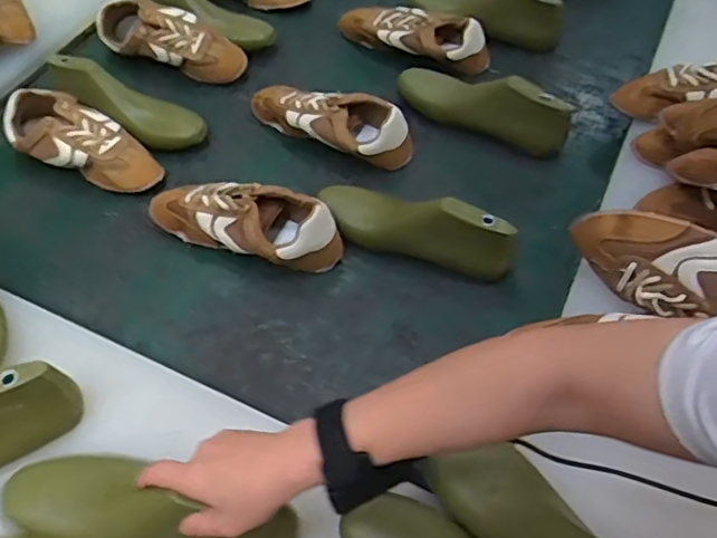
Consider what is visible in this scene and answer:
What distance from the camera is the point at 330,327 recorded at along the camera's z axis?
2.314ft

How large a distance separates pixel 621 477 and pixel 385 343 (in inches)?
10.40

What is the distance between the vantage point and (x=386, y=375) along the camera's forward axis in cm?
69.0

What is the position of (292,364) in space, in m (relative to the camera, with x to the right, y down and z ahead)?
(-0.072, 0.103, 0.683)

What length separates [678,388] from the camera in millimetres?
312

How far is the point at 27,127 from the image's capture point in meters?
0.87

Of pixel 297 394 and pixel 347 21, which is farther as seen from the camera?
pixel 347 21

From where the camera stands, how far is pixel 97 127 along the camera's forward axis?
855 mm

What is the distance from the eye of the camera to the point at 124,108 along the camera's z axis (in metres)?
0.89

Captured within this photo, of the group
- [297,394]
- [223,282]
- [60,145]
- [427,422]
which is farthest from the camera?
[60,145]

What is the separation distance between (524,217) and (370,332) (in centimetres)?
26.4

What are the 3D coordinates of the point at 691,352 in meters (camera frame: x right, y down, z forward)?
(0.167, 0.042, 0.317)

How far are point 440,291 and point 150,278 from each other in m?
0.35

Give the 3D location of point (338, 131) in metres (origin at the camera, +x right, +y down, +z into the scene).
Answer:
(-0.026, -0.183, 0.840)

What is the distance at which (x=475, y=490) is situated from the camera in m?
0.54

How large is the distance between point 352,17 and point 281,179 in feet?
1.17

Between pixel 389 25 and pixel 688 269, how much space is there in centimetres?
60.8

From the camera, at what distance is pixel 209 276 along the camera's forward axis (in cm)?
76.5

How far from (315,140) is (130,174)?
0.822 feet

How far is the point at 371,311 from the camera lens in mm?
712

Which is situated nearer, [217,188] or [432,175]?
[217,188]

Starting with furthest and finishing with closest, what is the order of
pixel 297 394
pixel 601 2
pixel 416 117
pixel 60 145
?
pixel 601 2
pixel 416 117
pixel 60 145
pixel 297 394

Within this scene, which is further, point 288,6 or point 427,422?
point 288,6
